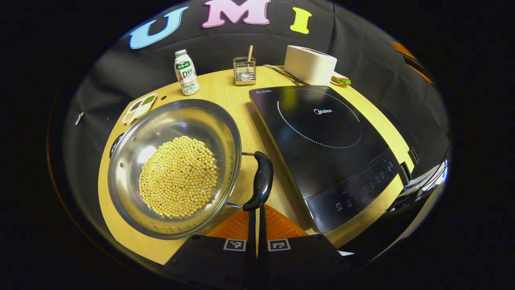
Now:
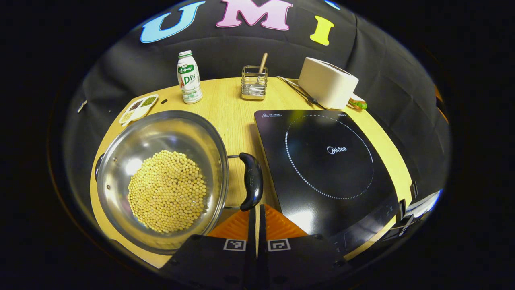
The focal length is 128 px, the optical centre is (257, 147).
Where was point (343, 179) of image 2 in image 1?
[333, 132]
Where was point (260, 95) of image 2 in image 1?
[252, 80]
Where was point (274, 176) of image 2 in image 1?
[273, 132]
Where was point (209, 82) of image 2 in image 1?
[203, 76]
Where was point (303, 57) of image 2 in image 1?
[285, 46]
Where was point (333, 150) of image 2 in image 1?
[319, 111]
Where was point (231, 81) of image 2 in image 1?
[223, 73]
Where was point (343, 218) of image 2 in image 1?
[342, 163]
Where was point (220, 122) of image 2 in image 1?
[220, 105]
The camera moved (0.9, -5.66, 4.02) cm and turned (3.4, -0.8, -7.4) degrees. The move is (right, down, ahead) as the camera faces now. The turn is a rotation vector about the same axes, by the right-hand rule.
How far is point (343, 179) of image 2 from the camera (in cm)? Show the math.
Same point in image 1: (333, 132)
Lens distortion: too large to triangulate
Depth by eye ≈ 16.1 cm
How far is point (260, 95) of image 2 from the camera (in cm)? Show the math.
Same point in image 1: (252, 80)
Lens distortion: too large to triangulate
Depth by eye ≈ 35.7 cm
